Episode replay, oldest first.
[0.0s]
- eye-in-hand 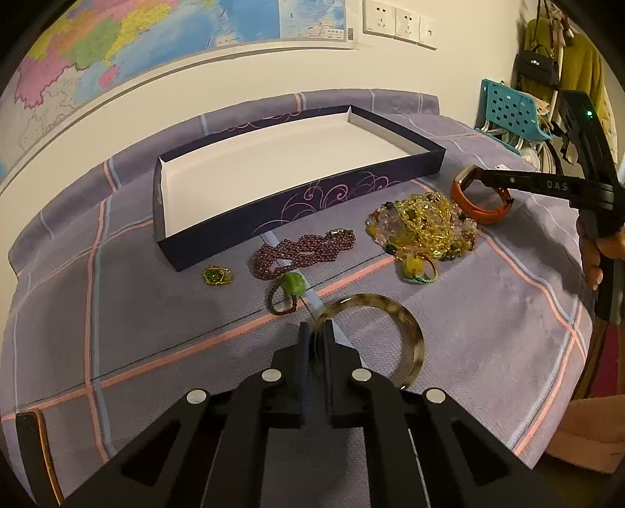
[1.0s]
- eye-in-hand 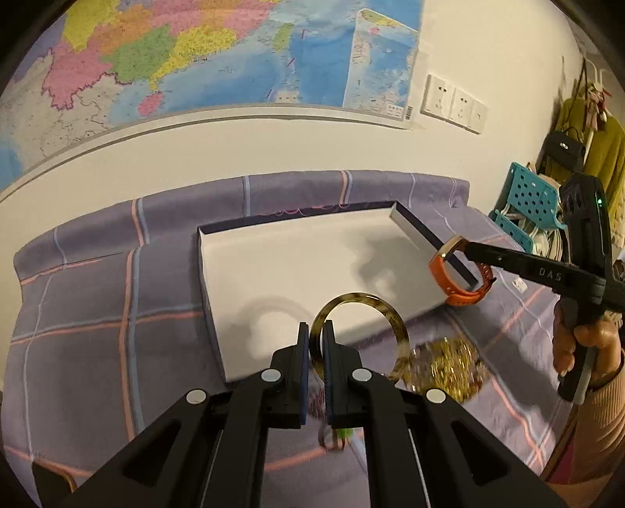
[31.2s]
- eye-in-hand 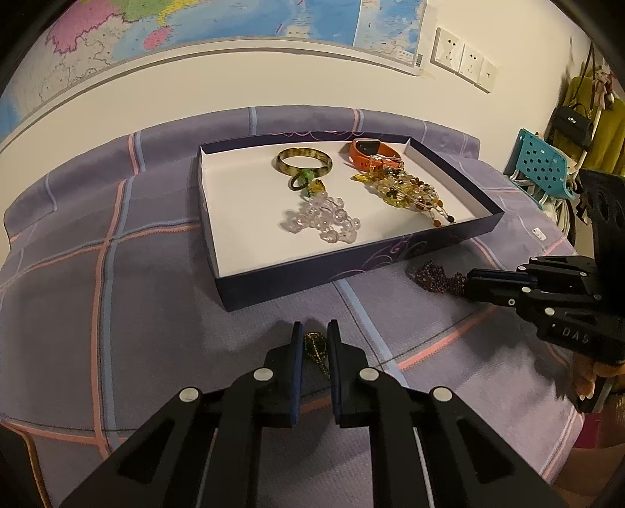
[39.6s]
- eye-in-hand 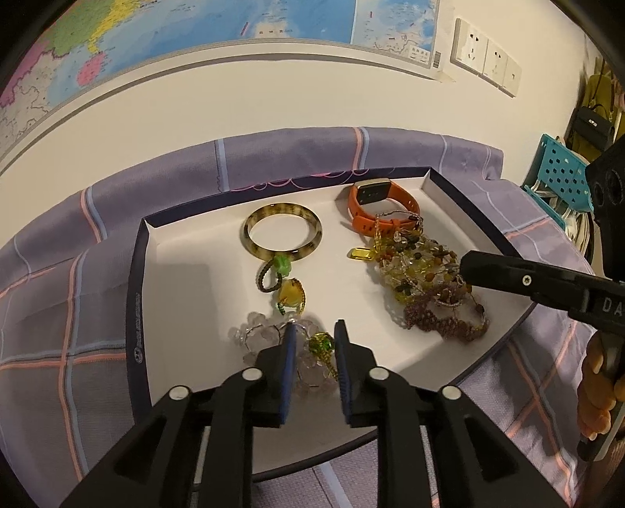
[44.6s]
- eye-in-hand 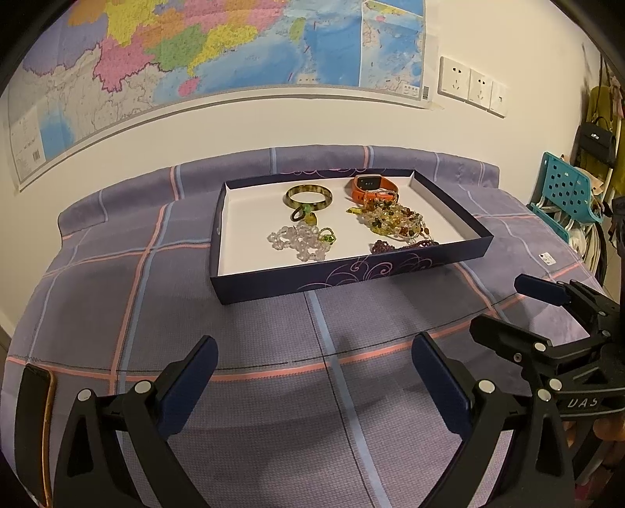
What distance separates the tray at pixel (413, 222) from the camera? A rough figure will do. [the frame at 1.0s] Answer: ~34cm
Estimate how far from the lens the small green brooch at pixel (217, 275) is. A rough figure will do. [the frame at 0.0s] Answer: ~15cm
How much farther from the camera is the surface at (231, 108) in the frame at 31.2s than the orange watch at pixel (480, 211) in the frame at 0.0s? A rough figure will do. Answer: 9cm
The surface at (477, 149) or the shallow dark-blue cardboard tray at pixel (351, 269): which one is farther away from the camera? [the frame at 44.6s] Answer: The surface at (477, 149)
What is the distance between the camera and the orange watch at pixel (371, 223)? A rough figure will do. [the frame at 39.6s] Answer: ~18cm
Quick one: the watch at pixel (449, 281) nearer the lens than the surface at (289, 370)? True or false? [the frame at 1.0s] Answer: False
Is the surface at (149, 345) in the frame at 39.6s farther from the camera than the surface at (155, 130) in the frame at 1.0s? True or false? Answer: False
